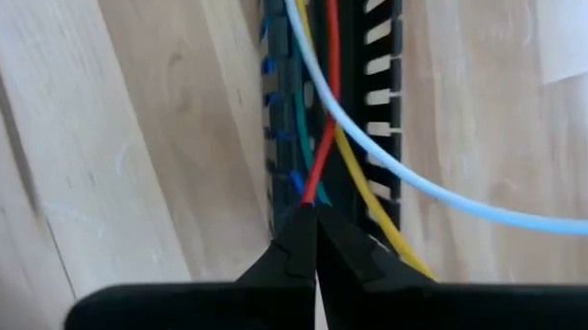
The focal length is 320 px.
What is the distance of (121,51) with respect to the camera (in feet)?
0.468

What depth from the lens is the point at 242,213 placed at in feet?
0.534

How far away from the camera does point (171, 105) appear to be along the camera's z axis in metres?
0.149

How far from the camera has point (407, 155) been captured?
17.8cm

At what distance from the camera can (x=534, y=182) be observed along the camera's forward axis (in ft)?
0.638

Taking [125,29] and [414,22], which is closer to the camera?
[125,29]

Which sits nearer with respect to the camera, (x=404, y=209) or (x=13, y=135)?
(x=13, y=135)

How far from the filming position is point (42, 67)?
0.138 meters

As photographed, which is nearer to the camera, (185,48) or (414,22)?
(185,48)

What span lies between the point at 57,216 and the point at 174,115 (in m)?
0.073

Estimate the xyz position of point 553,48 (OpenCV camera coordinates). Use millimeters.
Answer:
(153, -69, 185)

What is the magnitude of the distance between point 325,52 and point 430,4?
0.222 ft

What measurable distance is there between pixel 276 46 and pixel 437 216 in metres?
0.133

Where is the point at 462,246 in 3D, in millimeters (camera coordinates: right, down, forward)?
(103, 50, 192)

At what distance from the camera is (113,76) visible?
14.3 cm

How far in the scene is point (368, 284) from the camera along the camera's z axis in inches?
2.40

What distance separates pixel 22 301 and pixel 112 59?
12.4 centimetres

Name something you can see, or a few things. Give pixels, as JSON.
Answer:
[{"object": "red cable", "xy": [327, 139]}, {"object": "light blue wire", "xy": [438, 188]}]
